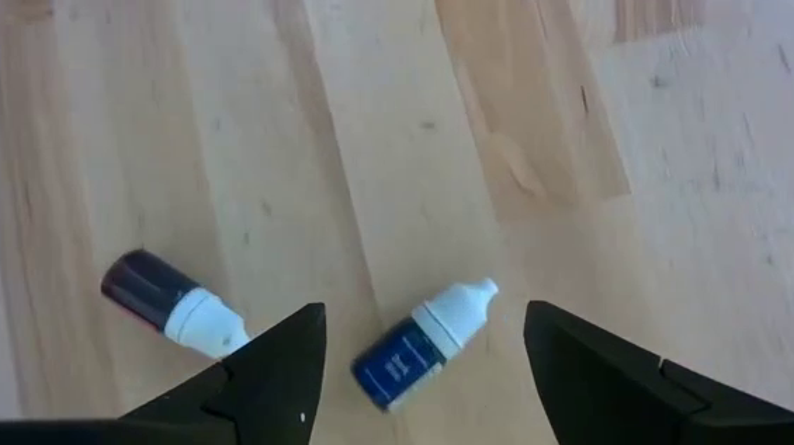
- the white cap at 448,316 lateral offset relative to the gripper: Right: 0.6 cm
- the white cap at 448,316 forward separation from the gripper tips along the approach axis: 1.9 cm
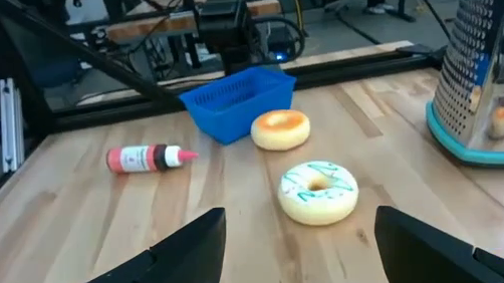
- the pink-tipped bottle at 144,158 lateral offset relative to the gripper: Left: 18.3 cm
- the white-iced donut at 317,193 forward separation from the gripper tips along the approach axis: 19.6 cm
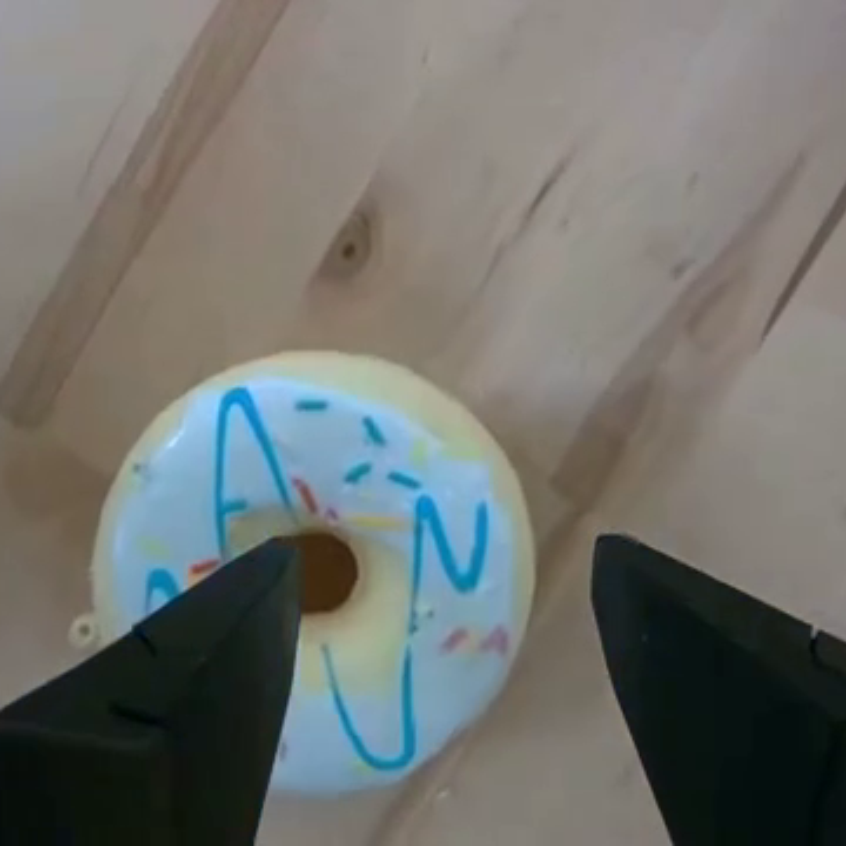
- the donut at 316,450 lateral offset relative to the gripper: Left: 2.2 cm
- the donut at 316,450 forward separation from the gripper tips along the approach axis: 2.5 cm
